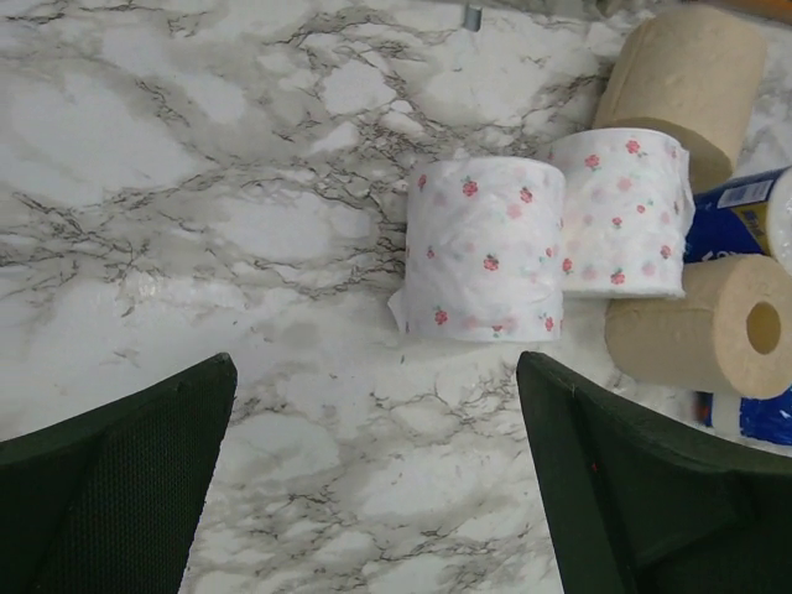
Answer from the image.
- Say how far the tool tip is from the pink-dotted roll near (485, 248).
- 16.5 cm
